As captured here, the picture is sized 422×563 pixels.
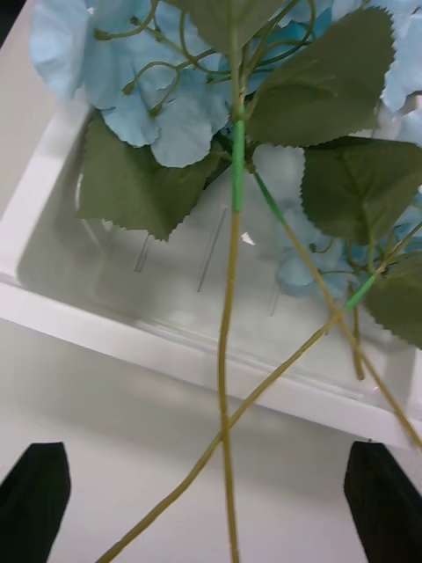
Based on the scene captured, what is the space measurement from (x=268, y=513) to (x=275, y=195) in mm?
248

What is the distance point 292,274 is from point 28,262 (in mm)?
192

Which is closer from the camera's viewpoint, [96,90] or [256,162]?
[96,90]

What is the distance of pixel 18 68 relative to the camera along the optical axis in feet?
0.957

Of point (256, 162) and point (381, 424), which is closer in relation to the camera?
point (381, 424)

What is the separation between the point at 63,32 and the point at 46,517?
0.198m

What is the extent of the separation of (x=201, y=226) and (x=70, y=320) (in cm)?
14.9

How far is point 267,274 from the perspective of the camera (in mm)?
278

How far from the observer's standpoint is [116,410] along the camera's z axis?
0.253m

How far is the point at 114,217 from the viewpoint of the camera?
19.6 centimetres

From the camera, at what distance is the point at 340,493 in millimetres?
261

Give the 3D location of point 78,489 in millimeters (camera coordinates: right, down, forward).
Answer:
(-92, 146, 240)

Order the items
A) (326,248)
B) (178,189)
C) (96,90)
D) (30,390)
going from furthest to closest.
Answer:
(326,248) → (30,390) → (178,189) → (96,90)

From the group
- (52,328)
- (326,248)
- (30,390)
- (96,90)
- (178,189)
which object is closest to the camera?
(52,328)

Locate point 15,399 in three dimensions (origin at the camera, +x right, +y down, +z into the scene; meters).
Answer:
(-0.139, 0.085, 0.246)

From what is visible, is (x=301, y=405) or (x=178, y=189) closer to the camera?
(x=301, y=405)

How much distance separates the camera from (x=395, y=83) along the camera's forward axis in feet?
0.736

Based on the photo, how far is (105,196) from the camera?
0.193 metres

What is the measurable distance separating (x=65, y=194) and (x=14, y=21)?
232mm

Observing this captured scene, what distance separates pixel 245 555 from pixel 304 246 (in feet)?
0.768

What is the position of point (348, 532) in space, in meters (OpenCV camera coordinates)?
(0.105, 0.189, 0.257)

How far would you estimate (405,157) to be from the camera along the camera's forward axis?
7.25 inches

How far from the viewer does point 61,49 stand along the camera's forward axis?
16.4cm
